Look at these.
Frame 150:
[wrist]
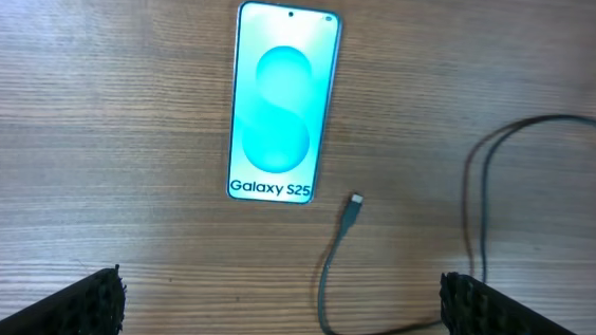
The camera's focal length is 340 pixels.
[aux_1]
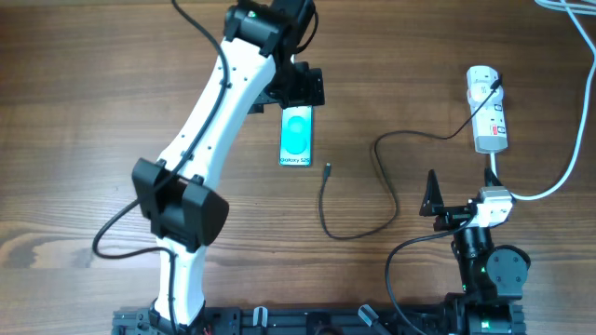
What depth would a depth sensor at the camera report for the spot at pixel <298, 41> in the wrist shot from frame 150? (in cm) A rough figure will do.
24
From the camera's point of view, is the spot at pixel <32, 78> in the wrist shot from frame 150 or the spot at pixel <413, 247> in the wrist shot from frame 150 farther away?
spot at pixel <413, 247> in the wrist shot from frame 150
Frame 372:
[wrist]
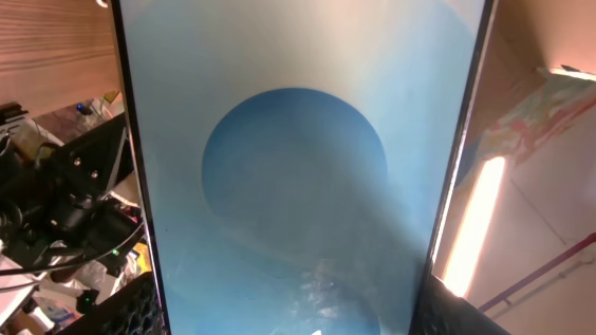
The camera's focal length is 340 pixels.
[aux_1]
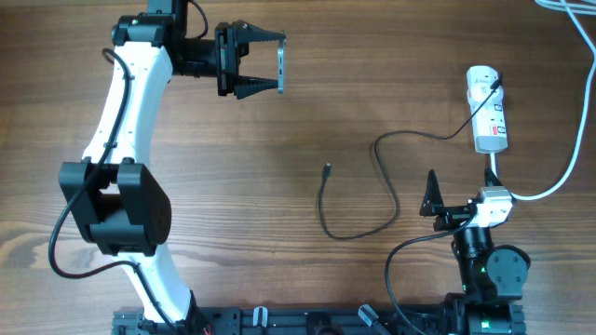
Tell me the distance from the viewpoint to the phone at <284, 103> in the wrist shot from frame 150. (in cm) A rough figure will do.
25
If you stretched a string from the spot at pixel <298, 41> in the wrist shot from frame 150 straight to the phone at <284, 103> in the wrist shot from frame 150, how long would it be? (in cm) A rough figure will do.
4
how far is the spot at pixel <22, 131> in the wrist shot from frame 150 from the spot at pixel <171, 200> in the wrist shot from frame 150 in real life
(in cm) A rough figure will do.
12
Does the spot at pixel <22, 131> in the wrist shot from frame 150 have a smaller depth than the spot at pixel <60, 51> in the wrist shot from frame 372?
yes
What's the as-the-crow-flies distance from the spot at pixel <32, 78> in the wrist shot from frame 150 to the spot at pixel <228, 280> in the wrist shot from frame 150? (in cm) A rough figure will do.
22
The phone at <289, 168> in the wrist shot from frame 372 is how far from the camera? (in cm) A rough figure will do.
7
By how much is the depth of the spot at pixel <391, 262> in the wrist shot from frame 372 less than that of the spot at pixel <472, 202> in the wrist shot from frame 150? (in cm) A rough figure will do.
23
